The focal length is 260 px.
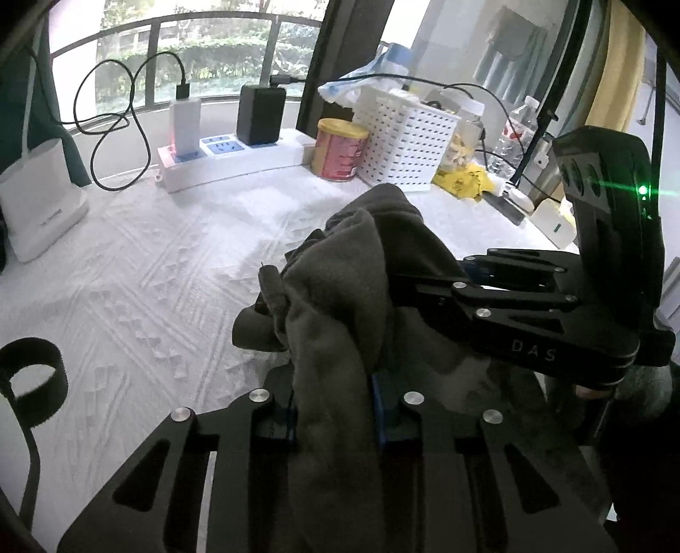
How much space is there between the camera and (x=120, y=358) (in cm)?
9.6

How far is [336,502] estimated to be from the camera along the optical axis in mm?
61

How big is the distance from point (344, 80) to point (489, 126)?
6.703ft

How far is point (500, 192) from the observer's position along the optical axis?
1.115 feet

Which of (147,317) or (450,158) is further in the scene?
(450,158)

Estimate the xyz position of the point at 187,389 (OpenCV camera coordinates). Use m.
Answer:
(-0.070, 0.050, 0.101)

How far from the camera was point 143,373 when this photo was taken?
9.7cm

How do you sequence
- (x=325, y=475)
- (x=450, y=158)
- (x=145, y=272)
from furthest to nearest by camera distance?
(x=450, y=158) > (x=145, y=272) > (x=325, y=475)

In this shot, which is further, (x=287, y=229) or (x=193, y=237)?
(x=287, y=229)

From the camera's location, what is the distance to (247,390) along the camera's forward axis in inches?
4.29

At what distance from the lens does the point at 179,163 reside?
0.183 m

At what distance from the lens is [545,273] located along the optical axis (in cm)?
14.1

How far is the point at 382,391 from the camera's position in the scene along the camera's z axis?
80 mm

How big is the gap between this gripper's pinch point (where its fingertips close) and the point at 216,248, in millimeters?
106

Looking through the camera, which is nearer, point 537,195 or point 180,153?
point 180,153

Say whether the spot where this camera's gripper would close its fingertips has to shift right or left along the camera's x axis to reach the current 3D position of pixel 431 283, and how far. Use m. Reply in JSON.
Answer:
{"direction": "right", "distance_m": 0.046}

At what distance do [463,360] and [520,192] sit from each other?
443mm

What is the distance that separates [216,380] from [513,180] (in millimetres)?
573

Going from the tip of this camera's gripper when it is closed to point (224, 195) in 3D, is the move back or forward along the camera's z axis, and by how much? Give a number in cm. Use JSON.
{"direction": "forward", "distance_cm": 7.5}

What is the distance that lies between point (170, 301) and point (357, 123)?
0.259 m

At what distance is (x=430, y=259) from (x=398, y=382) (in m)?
0.075

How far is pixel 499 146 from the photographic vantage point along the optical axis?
0.420 m

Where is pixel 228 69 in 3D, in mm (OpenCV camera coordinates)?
(-760, -1477, 1241)

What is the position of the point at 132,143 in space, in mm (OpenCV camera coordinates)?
(-285, -193, 241)

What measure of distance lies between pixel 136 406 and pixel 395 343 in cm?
12.9

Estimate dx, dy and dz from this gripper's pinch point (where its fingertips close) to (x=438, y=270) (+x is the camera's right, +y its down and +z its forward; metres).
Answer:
(0.056, -0.041, 0.006)

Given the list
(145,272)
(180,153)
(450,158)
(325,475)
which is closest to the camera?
(325,475)
